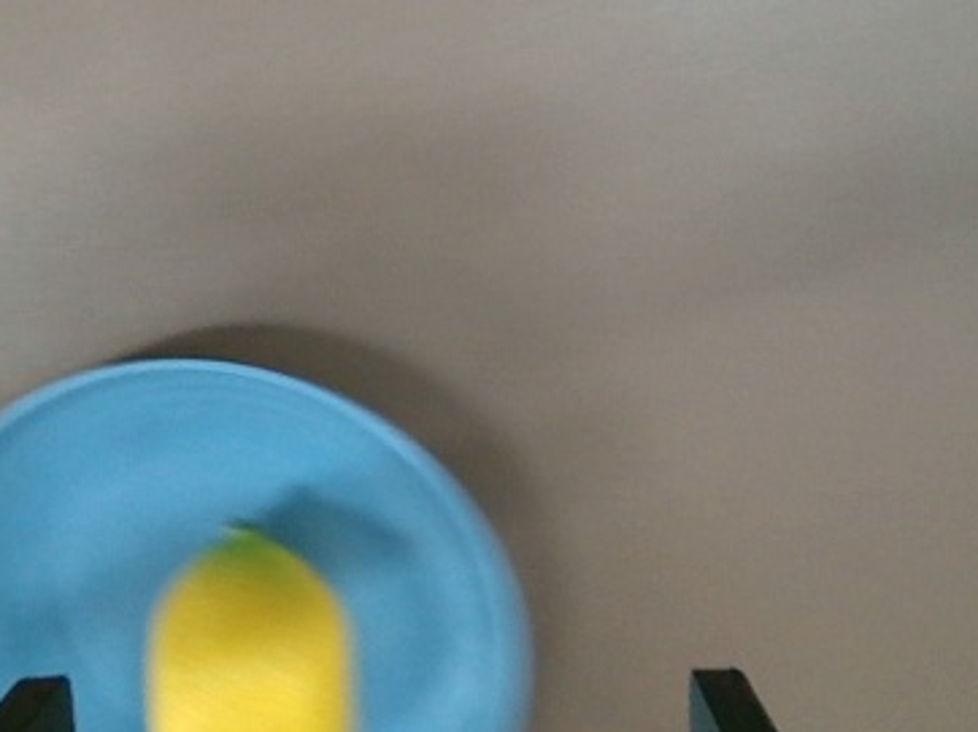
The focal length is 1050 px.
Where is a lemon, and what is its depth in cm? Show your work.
Position in the image: (252, 714)
Edge pixels: (147, 679), (352, 679)
Apparent span = 352 - 147 = 205 px
Real span ≈ 5.9 cm
Depth = focal length * real span / apparent span = 1050 * 5.9 / 205 = 30.2 cm
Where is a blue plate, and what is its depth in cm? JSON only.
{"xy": [98, 484], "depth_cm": 33.5}
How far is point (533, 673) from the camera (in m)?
0.353
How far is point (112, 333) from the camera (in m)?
0.334
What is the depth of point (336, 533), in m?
0.333
